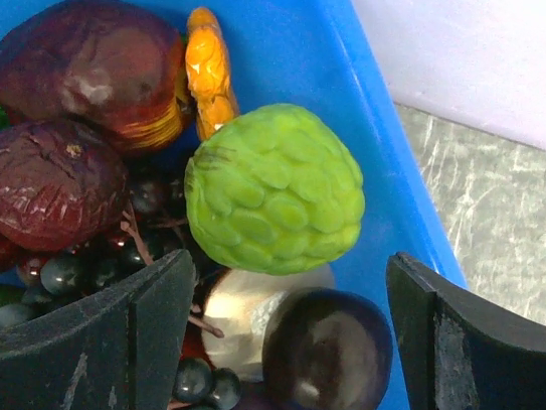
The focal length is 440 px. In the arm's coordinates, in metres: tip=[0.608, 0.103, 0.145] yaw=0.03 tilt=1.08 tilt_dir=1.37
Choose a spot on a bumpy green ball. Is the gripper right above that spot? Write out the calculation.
Bumpy green ball: at (275, 199)
Spot straight below the gripper: (272, 261)
Error right in the picture ≈ -0.003 m
Error up in the picture ≈ 0.021 m
Picture right, in the arm's axes = (cos(yaw), sin(yaw)) = (cos(0.03), sin(0.03)) = (1.000, 0.030)
Picture up, in the arm's axes = (-sin(yaw), cos(yaw)) = (-0.030, 1.000)
Move = error right × picture right + error up × picture up = -0.003 × (1.000, 0.030) + 0.021 × (-0.030, 1.000) = (-0.004, 0.021) m
New position = tip + move = (0.608, 0.103) + (-0.004, 0.021) = (0.604, 0.124) m
Length of the move = √((-0.004)² + 0.021²) = 0.021 m
Lined up (within 0.02 m)? 0.021 ≥ 0.02, so no
